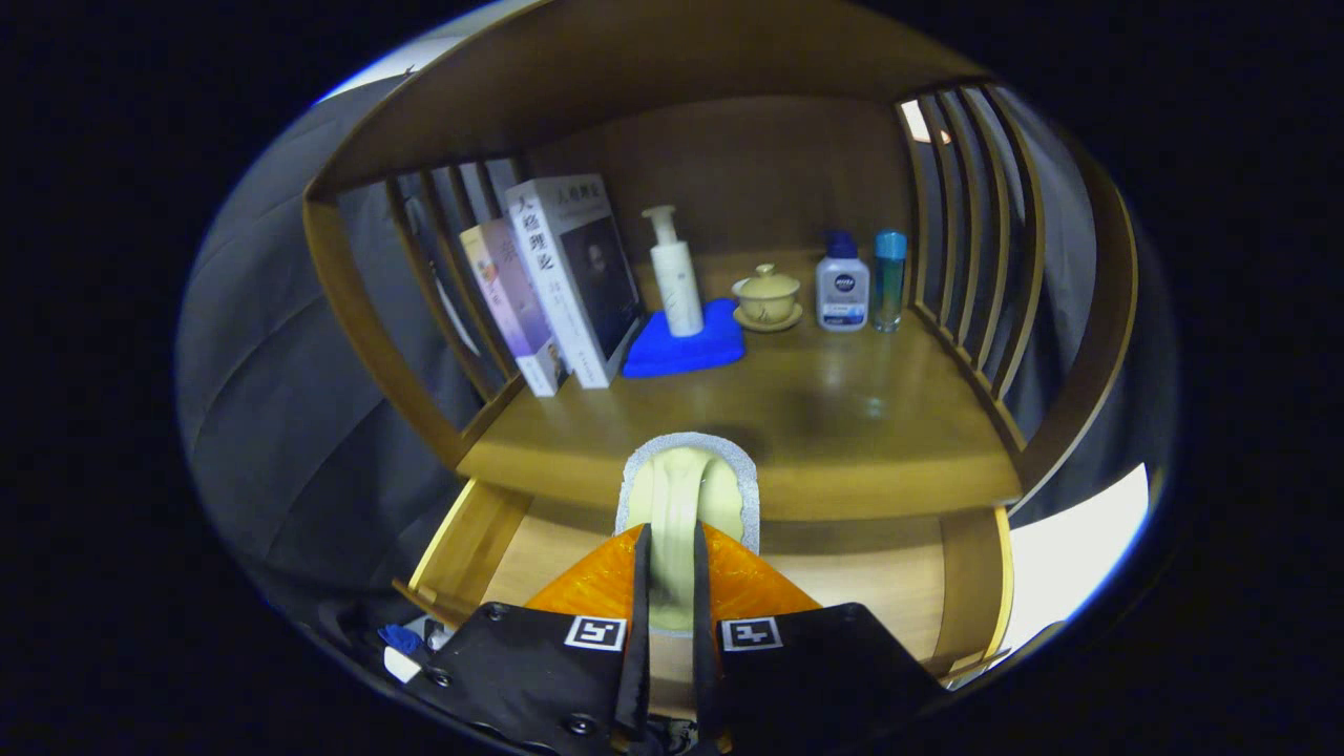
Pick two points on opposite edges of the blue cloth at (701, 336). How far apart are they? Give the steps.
True size: about 13.2 cm
Edges: (630, 351), (741, 328)
Size in pixels = sqrt((741 - 630)^2 + (351 - 328)^2) = 113 px
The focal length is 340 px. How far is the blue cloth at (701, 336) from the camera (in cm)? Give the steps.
Distance from the camera = focal length * true size / size in pixels = 340 * 13.2 / 113 = 39.7 cm
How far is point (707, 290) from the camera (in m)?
0.473
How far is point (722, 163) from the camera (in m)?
0.339
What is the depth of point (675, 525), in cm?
13.3
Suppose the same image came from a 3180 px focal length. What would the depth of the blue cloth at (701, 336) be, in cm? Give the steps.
Distance from the camera = focal length * true size / size in pixels = 3180 * 13.2 / 113 = 371.5 cm
